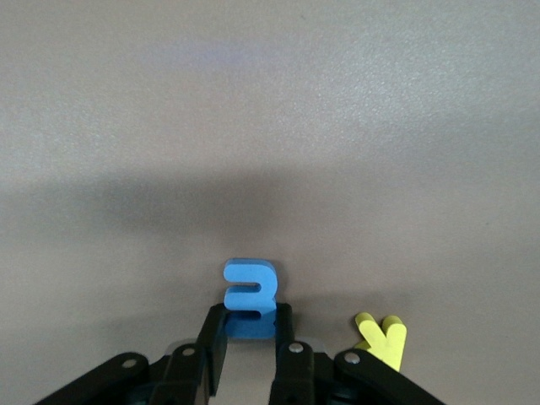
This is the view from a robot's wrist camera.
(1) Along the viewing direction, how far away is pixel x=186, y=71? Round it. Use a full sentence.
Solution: Judging by eye, pixel x=186, y=71 is 14 cm from the camera.
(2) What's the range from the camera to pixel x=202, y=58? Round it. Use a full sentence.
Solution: The distance from the camera to pixel x=202, y=58 comes out to 14 cm.
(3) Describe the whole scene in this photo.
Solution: A black gripper reaches in from the bottom edge over a plain grey surface, with a blue letter-shaped piece between its fingers. A yellow Y-shaped piece is partly hidden behind the right side of the gripper. Soft shadows fall across the otherwise empty surface.
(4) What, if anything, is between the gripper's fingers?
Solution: A blue letter-shaped piece
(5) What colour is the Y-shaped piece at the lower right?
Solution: Yellow
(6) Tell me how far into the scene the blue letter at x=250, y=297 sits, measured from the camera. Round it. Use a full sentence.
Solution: The picture puts the blue letter at x=250, y=297 at a depth of 15 cm.
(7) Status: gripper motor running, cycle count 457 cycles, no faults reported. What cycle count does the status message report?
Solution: The reported cycle count is 457 cycles.
